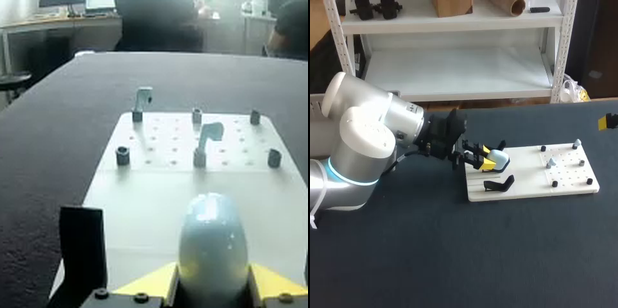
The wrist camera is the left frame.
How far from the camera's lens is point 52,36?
7.565ft

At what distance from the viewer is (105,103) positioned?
37.9 centimetres

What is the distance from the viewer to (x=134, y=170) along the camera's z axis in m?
0.232

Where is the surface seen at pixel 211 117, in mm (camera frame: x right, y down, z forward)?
(60, -39, 317)

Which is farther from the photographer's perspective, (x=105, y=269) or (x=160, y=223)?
(x=160, y=223)

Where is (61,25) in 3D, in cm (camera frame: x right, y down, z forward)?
(-66.6, -86.2, 188.0)

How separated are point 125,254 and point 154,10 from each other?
1.584 meters

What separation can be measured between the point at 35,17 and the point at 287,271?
251.6 cm

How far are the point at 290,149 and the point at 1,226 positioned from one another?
252 millimetres

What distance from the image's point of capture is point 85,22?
73.18 inches

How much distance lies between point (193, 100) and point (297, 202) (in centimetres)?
21.9

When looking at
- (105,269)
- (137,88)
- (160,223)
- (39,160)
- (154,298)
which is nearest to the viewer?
(154,298)

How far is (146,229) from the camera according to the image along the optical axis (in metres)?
0.176

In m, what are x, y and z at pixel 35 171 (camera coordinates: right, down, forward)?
(-0.103, 0.015, 0.247)

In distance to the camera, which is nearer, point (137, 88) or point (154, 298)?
point (154, 298)

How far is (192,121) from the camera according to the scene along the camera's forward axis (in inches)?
11.93

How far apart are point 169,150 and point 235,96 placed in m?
0.177

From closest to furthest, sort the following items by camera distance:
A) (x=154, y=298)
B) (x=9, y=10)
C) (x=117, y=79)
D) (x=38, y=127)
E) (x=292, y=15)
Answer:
1. (x=154, y=298)
2. (x=38, y=127)
3. (x=117, y=79)
4. (x=292, y=15)
5. (x=9, y=10)

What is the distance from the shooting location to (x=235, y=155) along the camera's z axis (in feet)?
0.798

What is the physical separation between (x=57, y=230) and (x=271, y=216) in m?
0.138

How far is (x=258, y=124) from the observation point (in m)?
0.295

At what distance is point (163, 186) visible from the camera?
0.699 feet

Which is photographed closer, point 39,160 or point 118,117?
point 39,160
